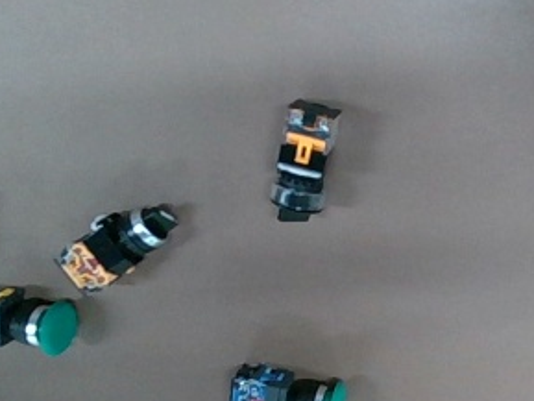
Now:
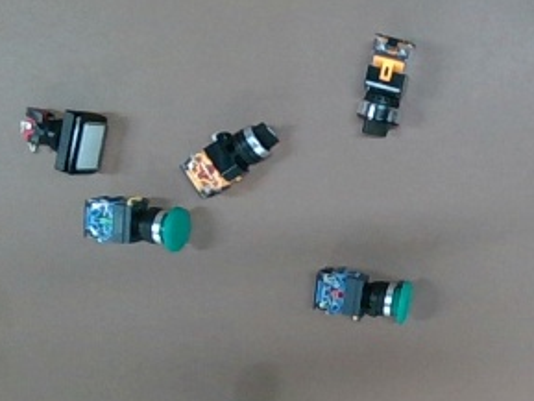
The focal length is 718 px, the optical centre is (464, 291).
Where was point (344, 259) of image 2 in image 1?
[265, 355]
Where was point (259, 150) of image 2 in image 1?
[151, 240]
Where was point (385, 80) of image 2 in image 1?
[302, 162]
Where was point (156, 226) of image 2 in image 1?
[31, 327]
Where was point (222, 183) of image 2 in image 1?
[109, 278]
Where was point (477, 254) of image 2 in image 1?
[421, 349]
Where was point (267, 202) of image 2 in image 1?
[168, 291]
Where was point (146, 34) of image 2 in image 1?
[1, 90]
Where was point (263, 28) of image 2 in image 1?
[149, 86]
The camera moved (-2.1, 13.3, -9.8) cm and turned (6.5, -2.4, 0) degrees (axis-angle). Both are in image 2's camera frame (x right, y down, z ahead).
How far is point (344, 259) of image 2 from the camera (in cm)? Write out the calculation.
Match in image 1: (265, 355)
Lens distortion: small
With the camera's turn undone = (265, 355) rotated by (-6.5, 2.4, 0) degrees = (294, 437)
Parallax in y = 437 − 259 = 178 px
Pixels from centre = 437 − 291 = 146 px
Depth = (focal length × move down − pixels from centre × move ahead) ÷ parallax = (718 × 13.3 − 146 × (-9.8)) ÷ 178 = (9549.4 − (-1430.8)) ÷ 178 = 10980.2 ÷ 178 = 61.7 cm
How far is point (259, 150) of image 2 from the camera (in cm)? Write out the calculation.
Match in image 1: (151, 240)
Lens distortion: small
With the camera's turn undone = (151, 240) rotated by (-6.5, 2.4, 0) degrees = (187, 322)
Parallax in y = 322 − 150 = 172 px
Pixels from centre = 322 − 291 = 31 px
Depth = (focal length × move down − pixels from centre × move ahead) ÷ parallax = (718 × 13.3 − 31 × (-9.8)) ÷ 172 = (9549.4 − (-303.8)) ÷ 172 = 9853.2 ÷ 172 = 57.3 cm
